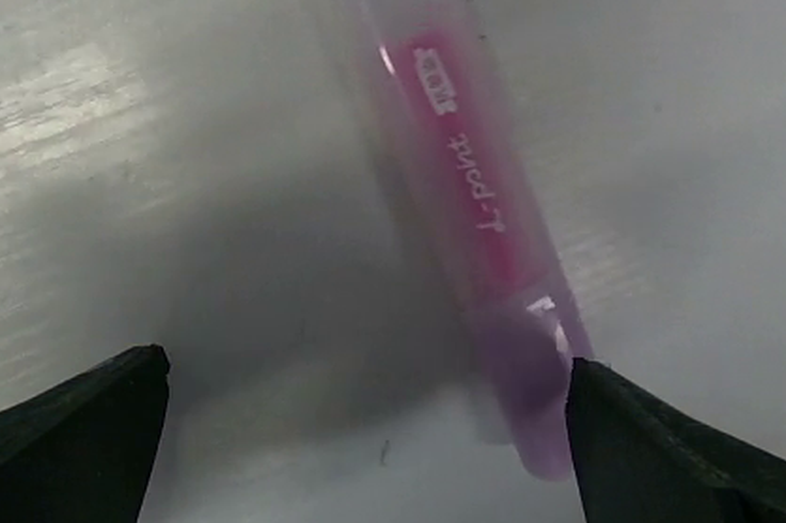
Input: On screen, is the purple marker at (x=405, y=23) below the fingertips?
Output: No.
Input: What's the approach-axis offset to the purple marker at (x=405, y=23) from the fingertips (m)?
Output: The fingertips would come level with the purple marker at (x=405, y=23) after a forward move of 0.053 meters.
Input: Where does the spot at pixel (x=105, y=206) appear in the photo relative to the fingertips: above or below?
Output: In the photo, the spot at pixel (x=105, y=206) is above the fingertips.
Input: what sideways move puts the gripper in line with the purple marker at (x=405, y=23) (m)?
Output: Measured sideways from the fingers, the position of the purple marker at (x=405, y=23) is 0.008 meters to the right.
